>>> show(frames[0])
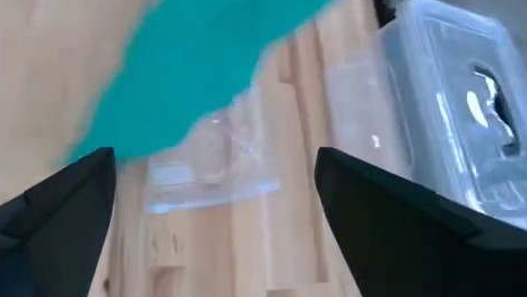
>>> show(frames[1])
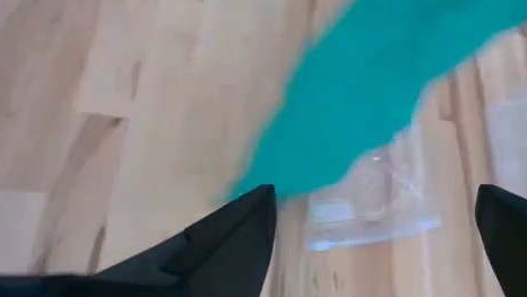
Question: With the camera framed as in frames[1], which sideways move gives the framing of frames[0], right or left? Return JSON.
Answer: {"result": "right"}

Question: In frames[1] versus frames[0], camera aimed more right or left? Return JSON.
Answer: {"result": "left"}

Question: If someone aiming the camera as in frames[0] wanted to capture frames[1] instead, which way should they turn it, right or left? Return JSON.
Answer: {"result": "left"}

